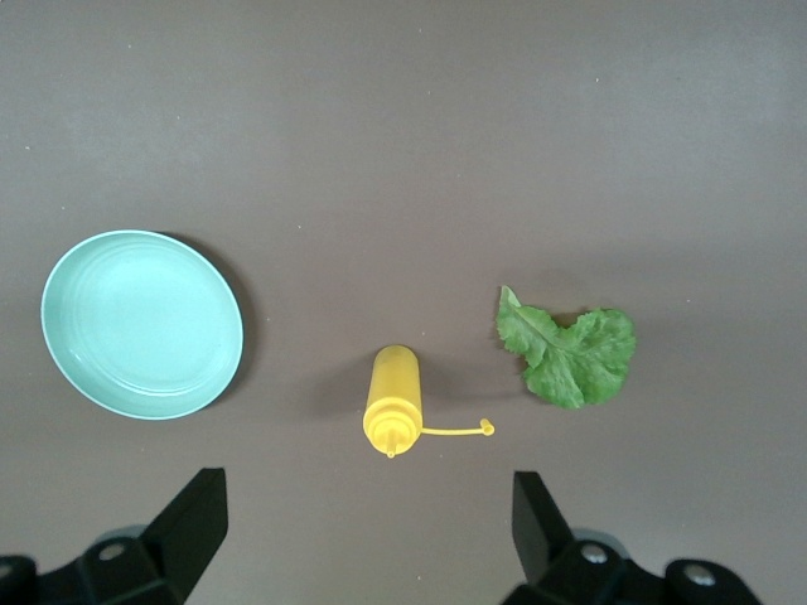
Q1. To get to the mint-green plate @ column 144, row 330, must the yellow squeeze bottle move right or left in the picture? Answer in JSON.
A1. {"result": "left"}

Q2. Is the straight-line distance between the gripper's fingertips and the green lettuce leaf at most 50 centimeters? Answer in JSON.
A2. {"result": true}

